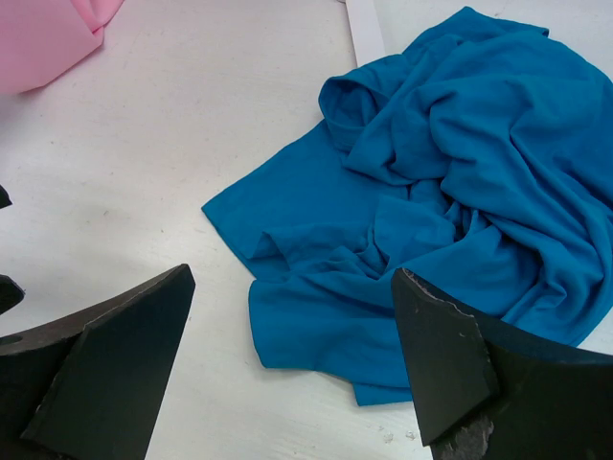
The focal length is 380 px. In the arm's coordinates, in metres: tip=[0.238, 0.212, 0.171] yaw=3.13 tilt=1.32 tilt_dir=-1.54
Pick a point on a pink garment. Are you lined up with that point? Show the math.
Pink garment: pixel (48, 35)
Going straight down, the gripper lands at: (327, 334)
Error right in the image ~ -0.300 m
Error up in the image ~ 0.320 m
Image right, in the arm's axes = (cos(yaw), sin(yaw)) = (cos(3.13), sin(3.13)) = (-1.000, 0.012)
Image up, in the arm's axes = (-sin(yaw), cos(yaw)) = (-0.012, -1.000)
Move = error right * image right + error up * image up = -0.300 * (-1.000, 0.012) + 0.320 * (-0.012, -1.000) = (0.296, -0.324) m
Target = tip + move = (0.238, 0.212) + (0.296, -0.324) = (0.534, -0.112) m
Length of the move = sqrt(0.296**2 + (-0.324)**2) = 0.439 m
Lined up (within 0.02 m)? 0.439 >= 0.02, so no
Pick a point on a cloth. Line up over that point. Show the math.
Cloth: pixel (454, 165)
Going straight down, the gripper lands at: (327, 334)
Error right in the image ~ 0.095 m
Error up in the image ~ 0.106 m
Image right, in the arm's axes = (cos(yaw), sin(yaw)) = (cos(3.13), sin(3.13)) = (-1.000, 0.012)
Image up, in the arm's axes = (-sin(yaw), cos(yaw)) = (-0.012, -1.000)
Move = error right * image right + error up * image up = 0.095 * (-1.000, 0.012) + 0.106 * (-0.012, -1.000) = (-0.096, -0.105) m
Target = tip + move = (0.238, 0.212) + (-0.096, -0.105) = (0.142, 0.107) m
Length of the move = sqrt((-0.096)**2 + (-0.105)**2) = 0.142 m
Lined up already (within 0.02 m)? 0.142 >= 0.02, so no
